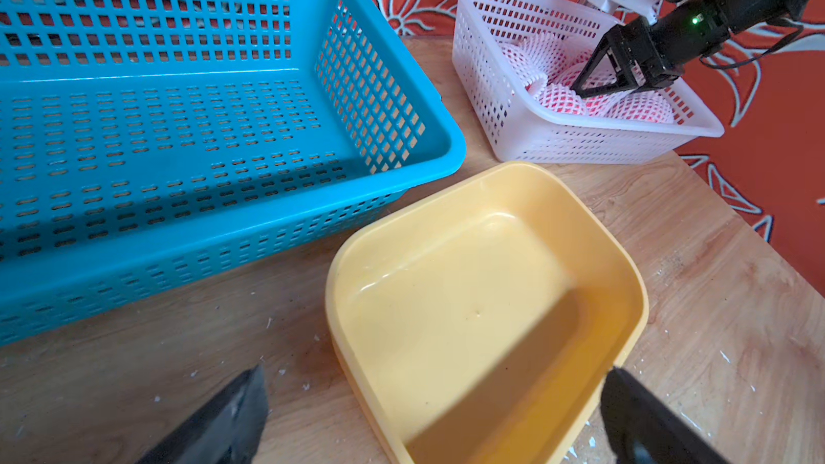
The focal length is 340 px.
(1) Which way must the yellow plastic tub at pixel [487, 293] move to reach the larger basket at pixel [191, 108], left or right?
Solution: left
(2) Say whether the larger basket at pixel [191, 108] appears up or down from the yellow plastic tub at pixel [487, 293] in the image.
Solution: up
